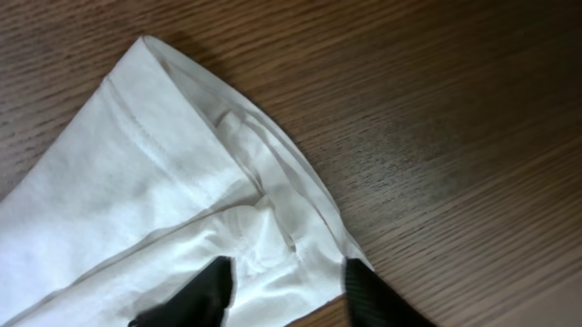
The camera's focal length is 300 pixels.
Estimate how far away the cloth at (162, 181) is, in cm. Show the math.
True size ≈ 14.1 cm
Endpoints: (22, 181), (321, 181)
Size in pixels = 321 - 22 = 299 px
Depth = focal length · true size / size in pixels = 300 · 14.1 / 299 = 14.1 cm
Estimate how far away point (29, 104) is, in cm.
12.2
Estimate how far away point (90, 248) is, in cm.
13.7
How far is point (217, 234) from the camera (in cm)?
14.6
